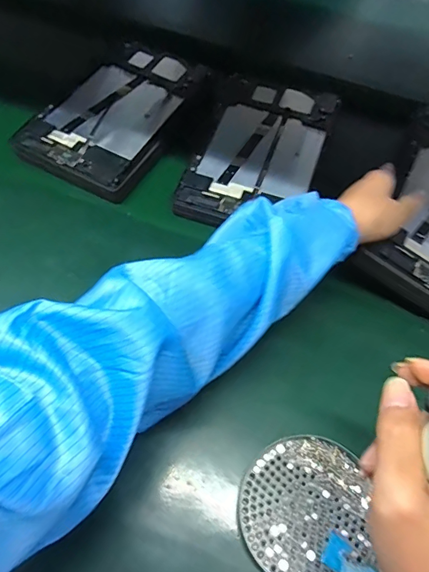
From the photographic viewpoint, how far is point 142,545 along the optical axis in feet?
1.129

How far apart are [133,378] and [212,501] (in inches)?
6.80

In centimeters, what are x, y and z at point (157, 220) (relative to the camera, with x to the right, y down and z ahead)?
(-6.9, -7.9, 53.5)

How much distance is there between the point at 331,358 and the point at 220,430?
130 millimetres

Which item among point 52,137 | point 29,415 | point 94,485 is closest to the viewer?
point 29,415

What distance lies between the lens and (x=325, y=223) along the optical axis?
1.164 feet

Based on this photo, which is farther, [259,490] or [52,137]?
[52,137]

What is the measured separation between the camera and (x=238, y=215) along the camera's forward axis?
0.386 m

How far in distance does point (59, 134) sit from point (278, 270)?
36.1cm

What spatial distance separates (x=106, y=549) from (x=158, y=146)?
0.441 meters

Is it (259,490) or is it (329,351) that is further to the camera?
(329,351)

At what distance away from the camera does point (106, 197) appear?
52.0 centimetres

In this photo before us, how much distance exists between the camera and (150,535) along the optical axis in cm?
34.7

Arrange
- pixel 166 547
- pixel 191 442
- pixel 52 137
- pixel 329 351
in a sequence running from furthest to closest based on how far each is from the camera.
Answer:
pixel 52 137
pixel 329 351
pixel 191 442
pixel 166 547

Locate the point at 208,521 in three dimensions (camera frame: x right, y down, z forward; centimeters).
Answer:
(-0.5, 19.5, 34.9)

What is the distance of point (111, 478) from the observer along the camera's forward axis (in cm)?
26.9

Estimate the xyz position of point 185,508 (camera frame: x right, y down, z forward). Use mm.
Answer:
(-24, 187, 355)

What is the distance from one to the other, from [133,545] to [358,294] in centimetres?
30.4

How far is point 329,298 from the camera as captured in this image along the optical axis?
1.414 feet

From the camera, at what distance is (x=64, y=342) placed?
250 millimetres

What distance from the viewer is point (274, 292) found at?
0.337 m

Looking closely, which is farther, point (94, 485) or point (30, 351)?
point (94, 485)

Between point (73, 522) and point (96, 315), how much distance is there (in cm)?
13.3
